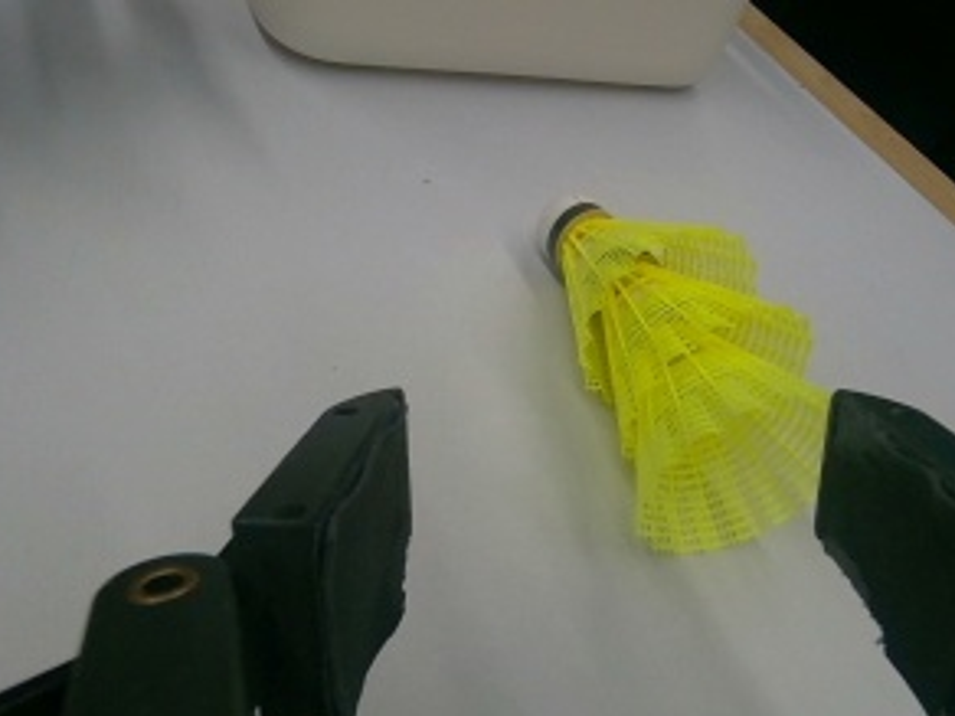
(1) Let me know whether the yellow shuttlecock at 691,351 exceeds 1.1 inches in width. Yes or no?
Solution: Yes.
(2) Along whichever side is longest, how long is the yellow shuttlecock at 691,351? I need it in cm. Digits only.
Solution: 10
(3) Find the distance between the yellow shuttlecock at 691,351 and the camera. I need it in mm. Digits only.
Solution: 188
